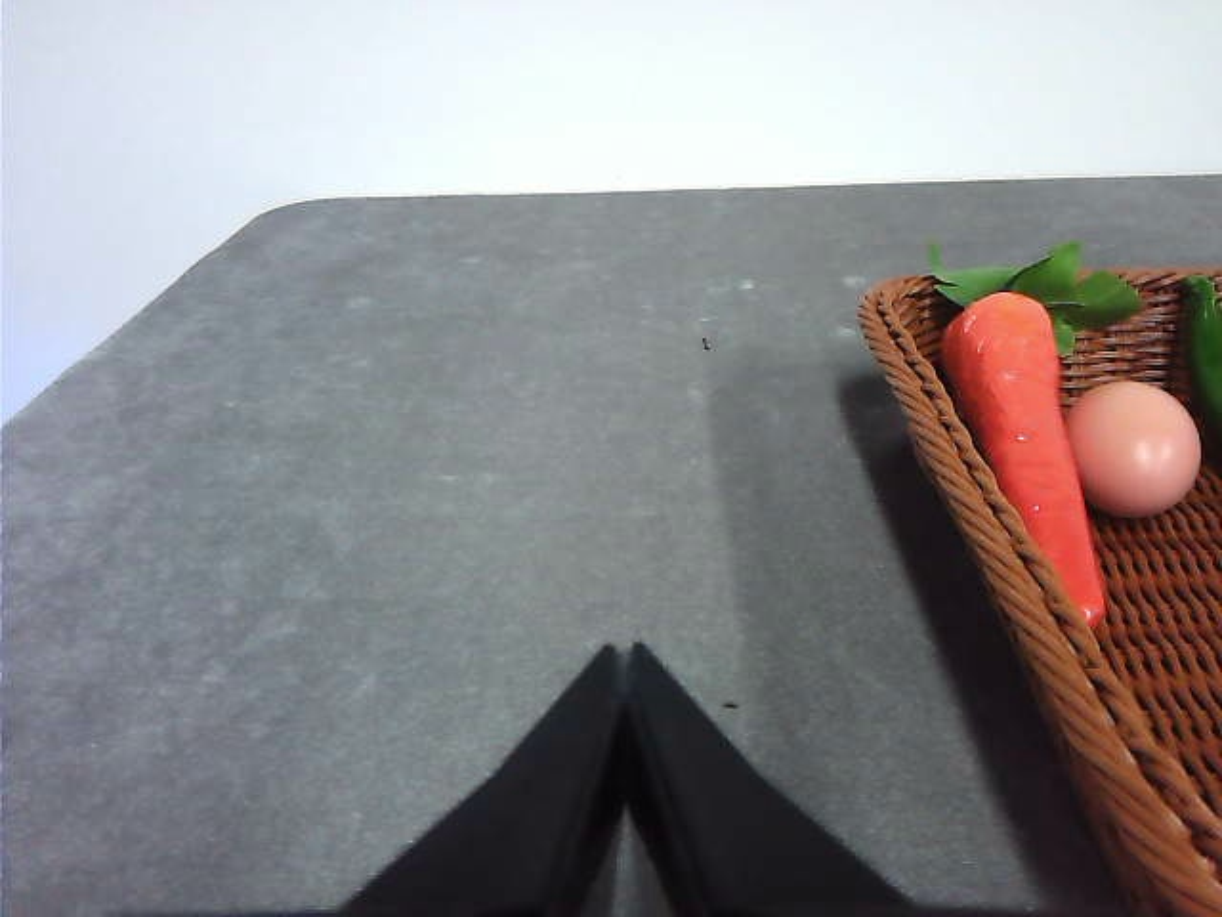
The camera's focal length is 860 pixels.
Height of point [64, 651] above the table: 0 centimetres.
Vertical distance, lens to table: 21 centimetres.
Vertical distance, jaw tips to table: 12 centimetres.
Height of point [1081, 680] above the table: 7 centimetres.
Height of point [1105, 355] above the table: 3 centimetres.
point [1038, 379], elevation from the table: 6 centimetres.
